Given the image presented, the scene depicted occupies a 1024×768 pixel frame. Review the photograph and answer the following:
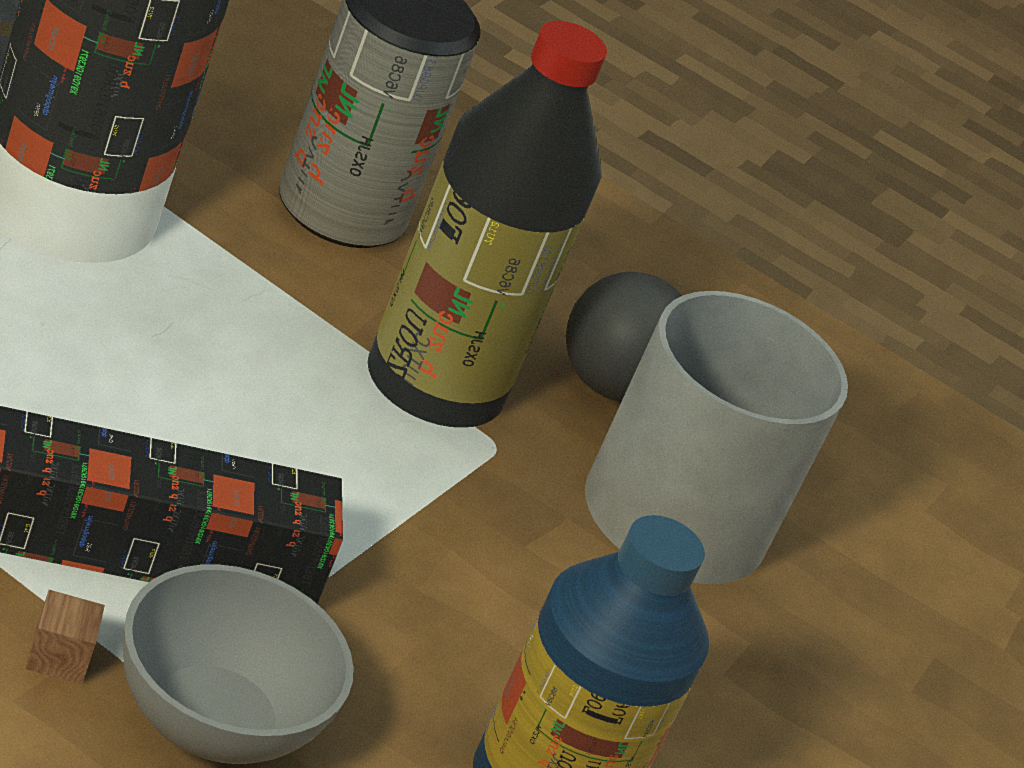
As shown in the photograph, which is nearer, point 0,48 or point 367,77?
point 367,77

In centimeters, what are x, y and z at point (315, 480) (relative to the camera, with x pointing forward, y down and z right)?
(119.2, 4.0, -8.0)

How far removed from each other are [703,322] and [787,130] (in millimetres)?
1945

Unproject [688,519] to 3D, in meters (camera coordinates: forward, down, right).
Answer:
(1.273, 0.059, 0.077)

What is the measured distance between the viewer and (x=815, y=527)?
135.5 centimetres

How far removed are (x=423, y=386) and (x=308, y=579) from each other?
0.155 meters

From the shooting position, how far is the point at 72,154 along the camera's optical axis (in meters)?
1.289

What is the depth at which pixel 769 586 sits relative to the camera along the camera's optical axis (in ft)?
4.300

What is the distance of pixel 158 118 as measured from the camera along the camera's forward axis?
1288mm

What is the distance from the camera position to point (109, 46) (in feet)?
4.115

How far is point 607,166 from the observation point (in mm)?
3043

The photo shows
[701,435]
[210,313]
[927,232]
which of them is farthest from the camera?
[927,232]

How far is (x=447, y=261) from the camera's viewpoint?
50.17 inches

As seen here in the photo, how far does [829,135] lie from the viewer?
3.246 meters

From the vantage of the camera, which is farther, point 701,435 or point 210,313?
point 210,313

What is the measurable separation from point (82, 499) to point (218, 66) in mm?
400

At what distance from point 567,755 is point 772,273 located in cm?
190.9
